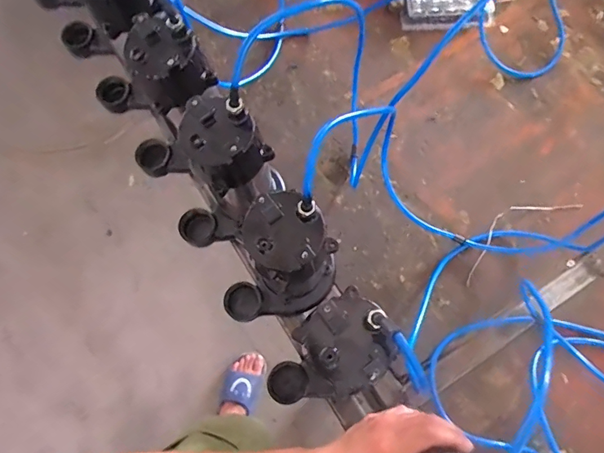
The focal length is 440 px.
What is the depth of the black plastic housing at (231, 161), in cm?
56.6
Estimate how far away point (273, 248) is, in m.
0.50
